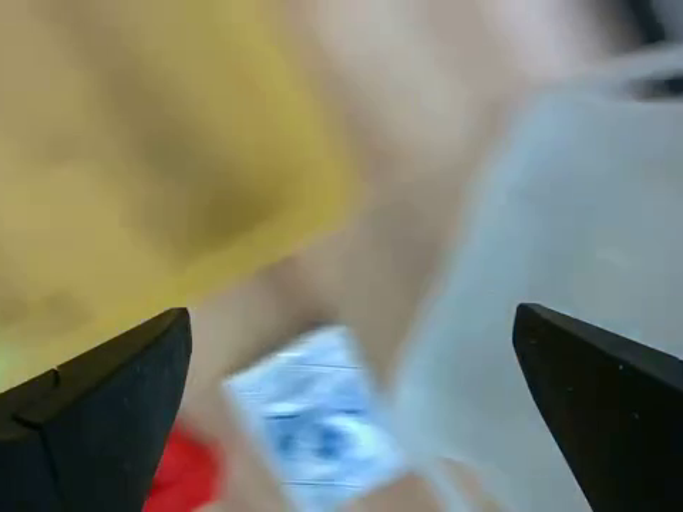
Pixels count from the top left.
Please tell me the depth of the surface at (596, 451) as seen from the camera.
Answer:
8.4 cm
What's the distance to the surface at (54, 155) from the camera position?
Answer:
22.3 cm
How much further away from here is the surface at (505, 438) than the surface at (265, 192)?
Answer:
5.7 cm
In this picture, how far from the camera is the surface at (660, 302)?
Answer:
30.2 cm
Judging from the image, how far is the surface at (265, 192) from the surface at (325, 142)?
Answer:
4.2 cm
